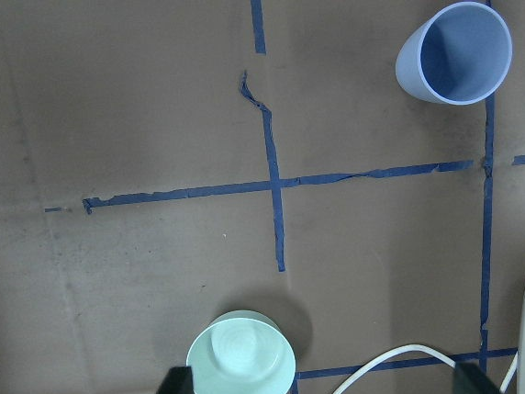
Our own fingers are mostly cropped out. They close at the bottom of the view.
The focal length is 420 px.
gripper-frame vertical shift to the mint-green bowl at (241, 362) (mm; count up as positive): -143
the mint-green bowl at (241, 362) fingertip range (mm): 371
